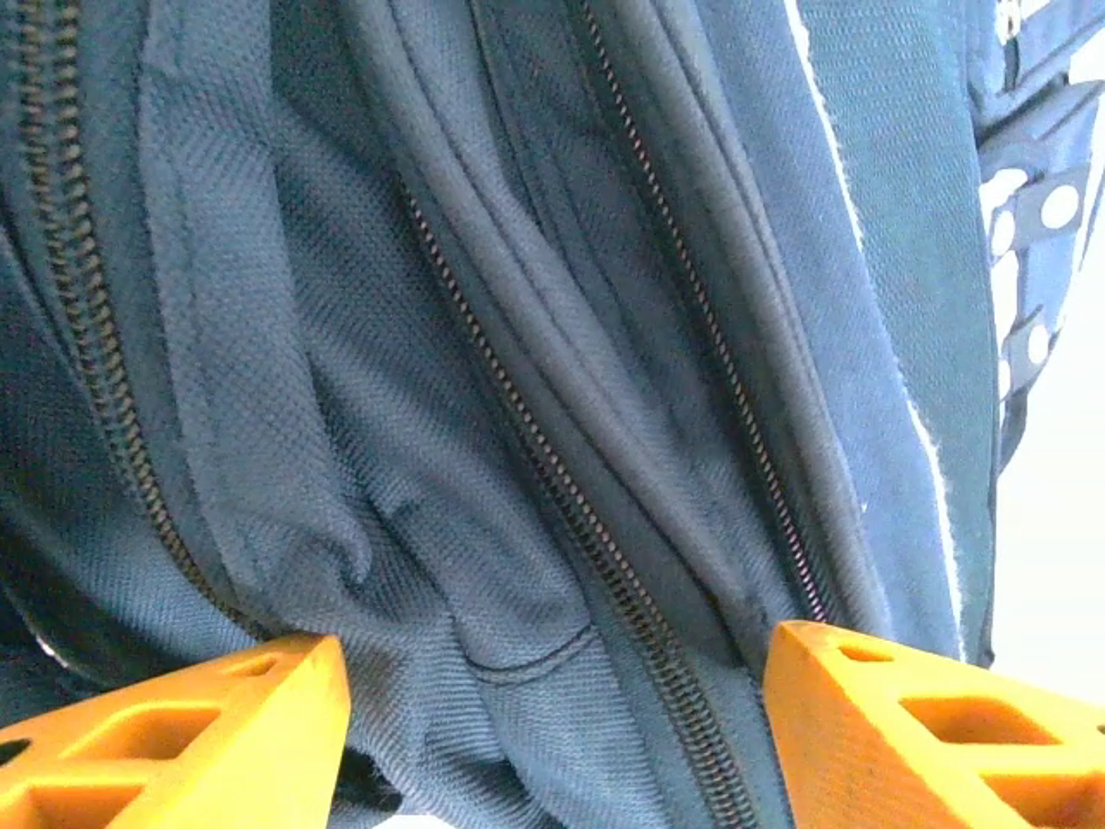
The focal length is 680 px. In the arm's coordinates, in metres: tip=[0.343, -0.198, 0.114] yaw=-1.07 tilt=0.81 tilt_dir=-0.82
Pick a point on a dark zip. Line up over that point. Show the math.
Dark zip: pixel (52, 147)
Where the gripper would land: (529, 642)
Gap right in the picture ≈ -0.042 m
Gap up in the picture ≈ 0.065 m
Picture right, in the arm's axes = (cos(yaw), sin(yaw)) = (cos(-1.07), sin(-1.07)) = (0.480, -0.877)
Picture up, in the arm's axes = (-sin(yaw), cos(yaw)) = (0.877, 0.480)
Move = gap right · picture right + gap up · picture up = -0.042 · (0.480, -0.877) + 0.065 · (0.877, 0.480) = (0.037, 0.068) m
New position = tip + move = (0.343, -0.198) + (0.037, 0.068) = (0.380, -0.130) m
Distance to move = √(0.037² + 0.068²) = 0.077 m
Lined up before moving (within 0.02 m)? 0.077 ≥ 0.02, so no
